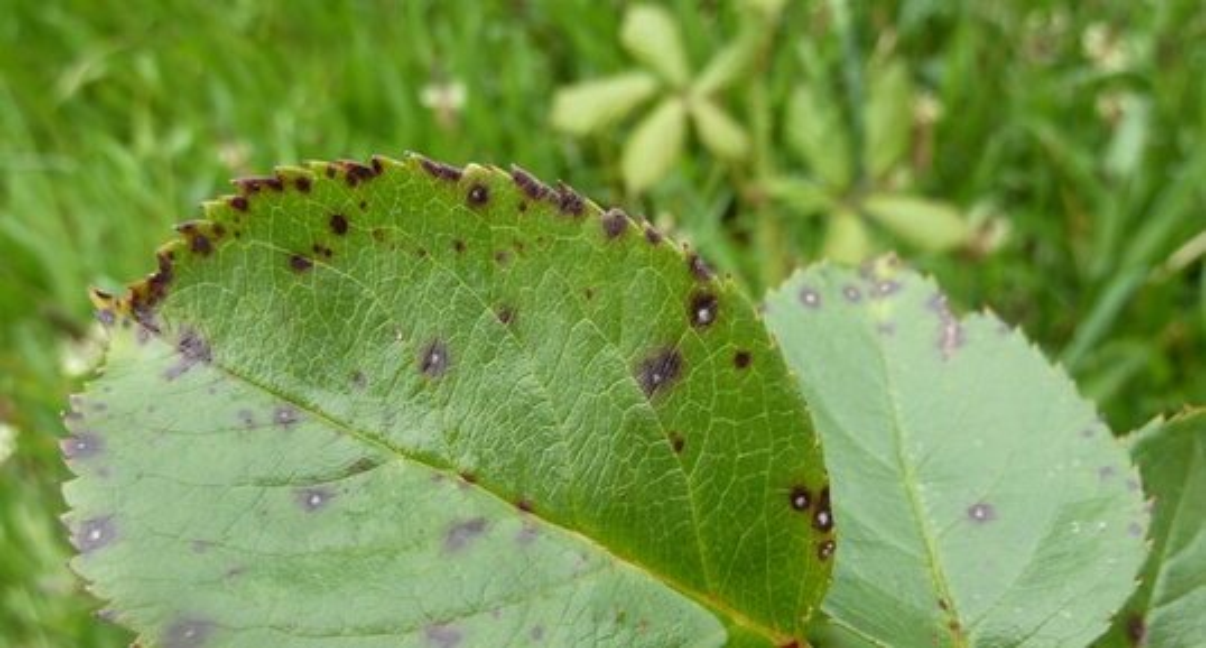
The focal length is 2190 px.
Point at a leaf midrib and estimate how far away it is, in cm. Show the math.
Position in the image: (494, 494)
Opposite edges: (162, 341), (781, 637)
Size in the image = sqrt((781 - 162)**2 + (637 - 341)**2) = 686 px
Actual size ~ 4.5 cm
Distance from the camera = focal length * actual size / size in the image = 2190 * 4.5 / 686 = 14.4 cm
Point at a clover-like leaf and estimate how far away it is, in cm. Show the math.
Position in the image: (599, 102)
Opposite edges: (552, 119), (655, 81)
Size in the image = sqrt((655 - 552)**2 + (119 - 81)**2) = 110 px
Actual size ~ 1.9 cm
Distance from the camera = focal length * actual size / size in the image = 2190 * 1.9 / 110 = 37.8 cm
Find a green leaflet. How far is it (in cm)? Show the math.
Position in the image: (442, 427)
Opposite edges: (79, 400), (819, 460)
Size in the image = sqrt((819 - 79)**2 + (460 - 400)**2) = 742 px
Actual size ~ 4.8 cm
Distance from the camera = focal length * actual size / size in the image = 2190 * 4.8 / 742 = 14.2 cm
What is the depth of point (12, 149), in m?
0.47
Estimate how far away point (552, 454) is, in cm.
14.2
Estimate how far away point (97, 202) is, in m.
0.45
